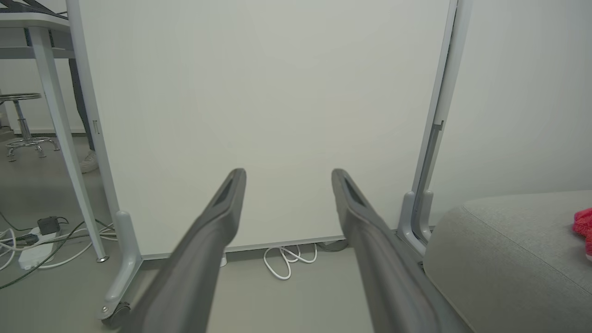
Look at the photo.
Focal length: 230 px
(1) The point at 378,101 closer than 40 centimeters to the lens? Answer yes or no.
Solution: No.
(2) In this photo, does the point at 408,74 lie less than 90 centimeters from the point the shot was taken from? Answer yes or no.
Solution: Yes.
(3) Compare the depth of the point at 79,52 and the point at 397,201; which is closer to the camera? Reply in plain English.
Solution: That's the point at 79,52.
